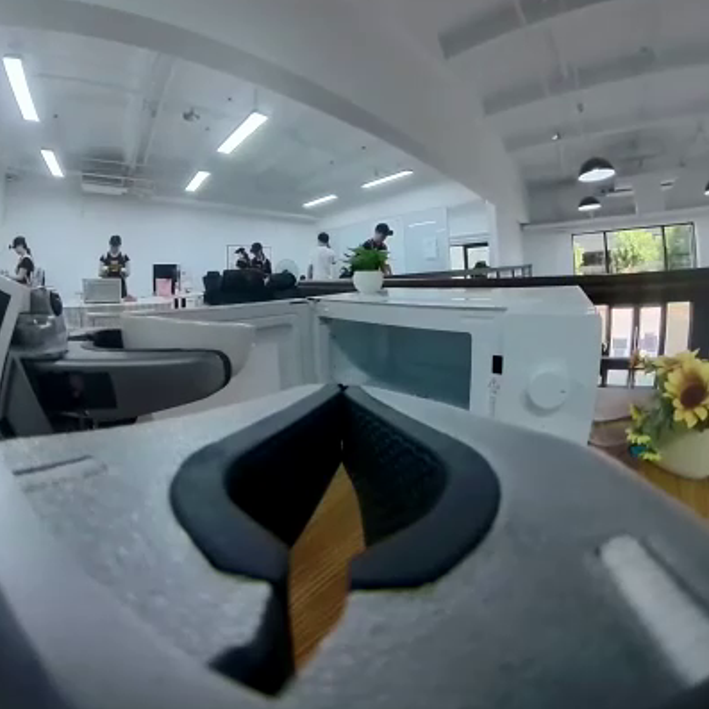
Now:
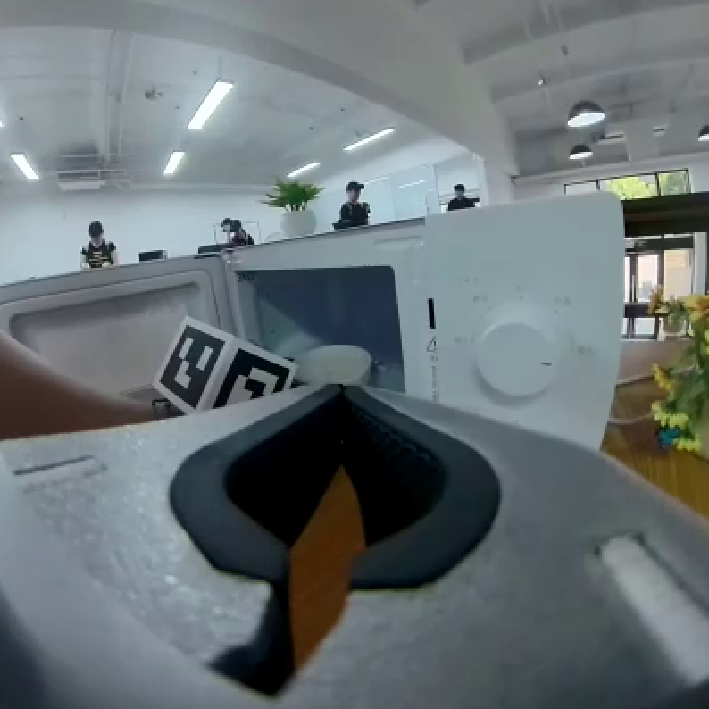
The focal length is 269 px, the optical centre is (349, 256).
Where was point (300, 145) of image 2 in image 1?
[320, 178]
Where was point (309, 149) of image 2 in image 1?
[328, 182]
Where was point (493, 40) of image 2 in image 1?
[513, 94]
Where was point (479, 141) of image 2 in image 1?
[492, 190]
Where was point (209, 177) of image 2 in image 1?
[229, 199]
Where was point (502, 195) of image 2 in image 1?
[511, 241]
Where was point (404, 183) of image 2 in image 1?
[415, 222]
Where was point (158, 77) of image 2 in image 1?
[195, 100]
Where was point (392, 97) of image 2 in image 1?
[417, 146]
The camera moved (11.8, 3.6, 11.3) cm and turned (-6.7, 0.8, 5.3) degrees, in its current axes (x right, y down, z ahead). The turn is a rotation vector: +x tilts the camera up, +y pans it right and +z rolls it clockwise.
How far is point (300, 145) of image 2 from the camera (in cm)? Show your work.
Same point in image 1: (320, 178)
Lens distortion: small
With the camera's turn undone = (320, 178) rotated by (6.7, -0.8, -5.3) degrees = (306, 146)
Shift in x = 306 − 300 = 6 px, too small to triangulate
Depth by eye ≈ 511.5 cm
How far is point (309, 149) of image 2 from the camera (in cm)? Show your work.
Same point in image 1: (328, 182)
Lens distortion: small
With the camera's turn undone = (328, 182) rotated by (6.7, -0.8, -5.3) degrees = (315, 149)
Shift in x = 315 − 309 = 6 px, too small to triangulate
Depth by eye ≈ 520.2 cm
